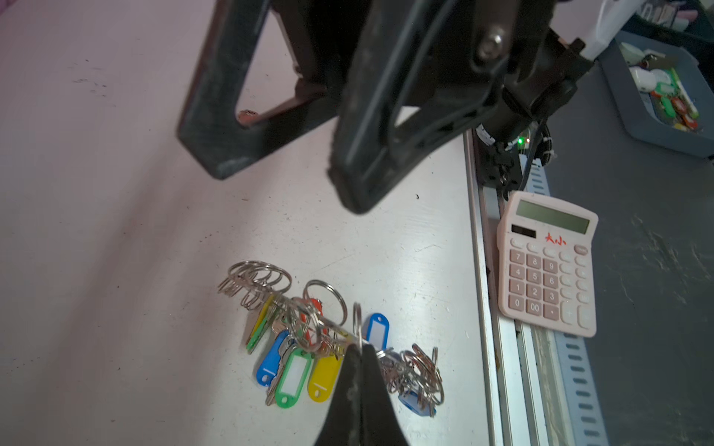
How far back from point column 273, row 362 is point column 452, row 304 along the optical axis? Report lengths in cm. by 5.9 cm
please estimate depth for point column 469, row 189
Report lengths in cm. I'd say 37.0 cm.
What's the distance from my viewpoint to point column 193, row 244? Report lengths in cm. Point column 193, row 244 sits about 27.5 cm away.
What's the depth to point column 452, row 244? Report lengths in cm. Approximately 32.7 cm.
